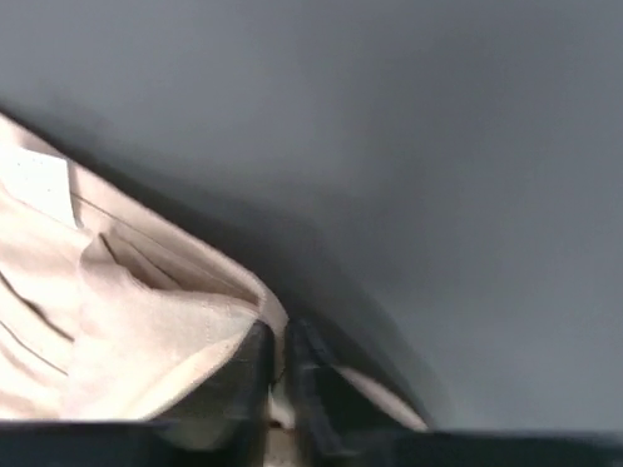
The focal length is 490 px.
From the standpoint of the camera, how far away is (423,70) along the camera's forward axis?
13.1 centimetres

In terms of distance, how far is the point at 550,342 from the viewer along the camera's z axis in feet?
0.46

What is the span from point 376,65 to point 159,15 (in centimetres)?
7.0

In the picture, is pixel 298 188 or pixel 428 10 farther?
pixel 298 188

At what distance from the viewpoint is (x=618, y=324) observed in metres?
0.13

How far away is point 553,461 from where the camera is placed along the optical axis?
0.106ft

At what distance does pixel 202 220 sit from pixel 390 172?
2.68 inches

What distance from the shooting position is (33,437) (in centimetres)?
3.2

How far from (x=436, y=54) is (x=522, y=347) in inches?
3.37

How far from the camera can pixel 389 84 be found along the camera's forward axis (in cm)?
13.5

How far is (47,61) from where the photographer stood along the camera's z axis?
17.4 centimetres

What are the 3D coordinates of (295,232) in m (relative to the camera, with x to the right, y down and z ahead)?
(-0.005, 0.000, 0.159)

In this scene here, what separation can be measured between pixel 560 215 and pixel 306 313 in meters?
0.08

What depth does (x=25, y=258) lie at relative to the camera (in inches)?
7.79

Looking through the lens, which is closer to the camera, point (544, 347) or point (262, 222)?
point (544, 347)

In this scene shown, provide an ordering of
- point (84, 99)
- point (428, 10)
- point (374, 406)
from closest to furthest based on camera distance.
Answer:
point (374, 406)
point (428, 10)
point (84, 99)

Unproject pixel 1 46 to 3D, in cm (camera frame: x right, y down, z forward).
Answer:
(-11.4, -6.9, 17.9)

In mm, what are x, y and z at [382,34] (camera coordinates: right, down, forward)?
(19, -52, 132)

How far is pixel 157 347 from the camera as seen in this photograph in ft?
0.55

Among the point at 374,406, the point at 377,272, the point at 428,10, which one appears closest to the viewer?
the point at 374,406

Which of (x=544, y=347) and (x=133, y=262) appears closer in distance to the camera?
(x=544, y=347)

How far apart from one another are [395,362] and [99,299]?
0.10m
